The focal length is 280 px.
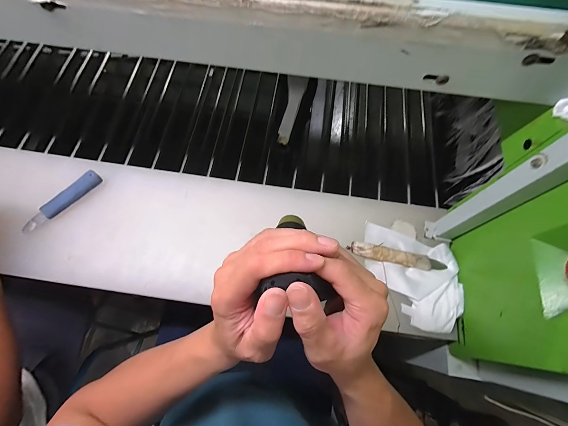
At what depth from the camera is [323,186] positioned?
24.74 inches

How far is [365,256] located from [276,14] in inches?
15.18

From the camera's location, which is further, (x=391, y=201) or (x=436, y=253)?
(x=391, y=201)

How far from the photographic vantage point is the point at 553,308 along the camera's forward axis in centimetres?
31.5

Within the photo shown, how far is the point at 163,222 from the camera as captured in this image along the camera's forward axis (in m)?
0.52

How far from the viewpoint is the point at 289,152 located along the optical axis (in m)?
0.65

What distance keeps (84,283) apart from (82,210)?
143 mm

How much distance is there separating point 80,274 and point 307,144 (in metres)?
0.52

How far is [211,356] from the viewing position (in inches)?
11.58

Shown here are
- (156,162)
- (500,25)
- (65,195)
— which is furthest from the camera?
(156,162)

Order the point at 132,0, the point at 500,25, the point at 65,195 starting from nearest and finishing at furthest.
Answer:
the point at 500,25 < the point at 132,0 < the point at 65,195

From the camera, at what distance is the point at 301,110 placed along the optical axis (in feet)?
2.10

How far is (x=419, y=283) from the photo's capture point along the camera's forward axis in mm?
480

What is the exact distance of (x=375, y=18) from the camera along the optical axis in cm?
27.8

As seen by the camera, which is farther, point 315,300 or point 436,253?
point 436,253

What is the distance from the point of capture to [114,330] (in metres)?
1.14

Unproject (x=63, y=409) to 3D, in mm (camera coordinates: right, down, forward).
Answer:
(-261, 233, 331)

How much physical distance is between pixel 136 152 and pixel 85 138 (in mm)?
134

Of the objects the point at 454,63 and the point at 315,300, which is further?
the point at 454,63

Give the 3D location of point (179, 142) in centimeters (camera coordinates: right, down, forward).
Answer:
(-24.8, -16.8, 66.7)

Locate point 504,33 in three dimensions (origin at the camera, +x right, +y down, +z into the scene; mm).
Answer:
(212, -172, 269)

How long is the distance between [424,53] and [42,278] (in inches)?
26.36

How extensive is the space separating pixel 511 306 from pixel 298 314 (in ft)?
1.12
